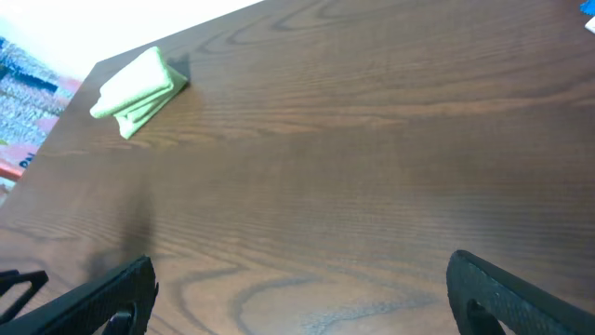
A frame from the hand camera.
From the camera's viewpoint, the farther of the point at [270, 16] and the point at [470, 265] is the point at [270, 16].
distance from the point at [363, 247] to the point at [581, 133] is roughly 21 cm
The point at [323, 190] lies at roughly 34 cm from the camera.
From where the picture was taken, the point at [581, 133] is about 25 cm away.
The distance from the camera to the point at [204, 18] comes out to 73 cm.
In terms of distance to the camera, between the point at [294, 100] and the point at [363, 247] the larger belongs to the point at [294, 100].
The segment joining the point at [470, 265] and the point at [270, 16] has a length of 61 cm.
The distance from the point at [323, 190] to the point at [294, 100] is 16 cm.
